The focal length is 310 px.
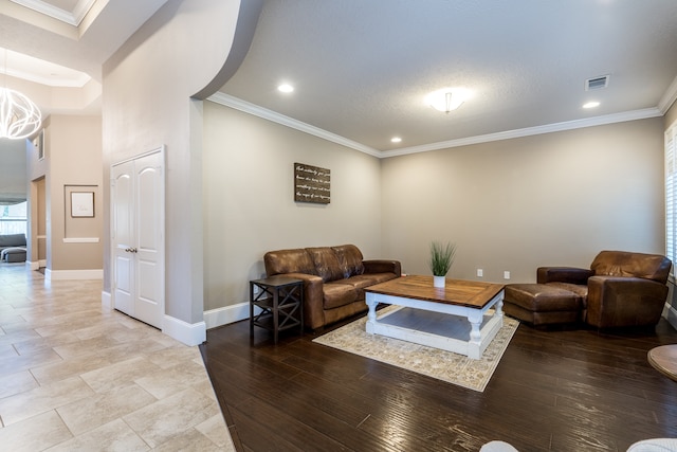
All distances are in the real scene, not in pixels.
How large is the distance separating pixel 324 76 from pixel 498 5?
1735mm

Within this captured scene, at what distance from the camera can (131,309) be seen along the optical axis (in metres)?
3.97

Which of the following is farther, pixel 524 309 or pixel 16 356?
pixel 524 309

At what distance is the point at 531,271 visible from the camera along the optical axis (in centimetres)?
515

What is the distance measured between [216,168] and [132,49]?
5.94ft

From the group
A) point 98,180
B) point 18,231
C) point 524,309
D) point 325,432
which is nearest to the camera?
point 325,432

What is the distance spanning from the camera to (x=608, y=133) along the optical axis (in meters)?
4.57

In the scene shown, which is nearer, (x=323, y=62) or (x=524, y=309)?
(x=323, y=62)

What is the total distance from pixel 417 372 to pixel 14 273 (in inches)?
400

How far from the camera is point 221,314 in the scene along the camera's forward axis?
3779mm

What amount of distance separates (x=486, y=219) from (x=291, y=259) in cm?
357

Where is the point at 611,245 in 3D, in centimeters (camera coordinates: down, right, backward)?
(28, 400, -455)

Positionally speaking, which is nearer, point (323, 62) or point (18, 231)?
point (323, 62)

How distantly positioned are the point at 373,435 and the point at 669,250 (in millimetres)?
4665

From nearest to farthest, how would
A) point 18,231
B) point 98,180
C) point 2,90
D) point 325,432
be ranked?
1. point 325,432
2. point 2,90
3. point 98,180
4. point 18,231

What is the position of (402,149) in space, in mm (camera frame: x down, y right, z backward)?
(-1578, 1326, -6441)

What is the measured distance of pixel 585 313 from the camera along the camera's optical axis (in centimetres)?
366

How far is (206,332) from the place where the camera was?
350 centimetres

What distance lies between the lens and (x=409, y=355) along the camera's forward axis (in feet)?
9.57

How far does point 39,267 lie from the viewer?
868 cm

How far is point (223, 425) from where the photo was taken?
74.7 inches

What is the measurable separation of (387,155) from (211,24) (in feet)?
14.7

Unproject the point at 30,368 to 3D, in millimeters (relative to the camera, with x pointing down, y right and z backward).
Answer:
(1197, -2584, -2605)
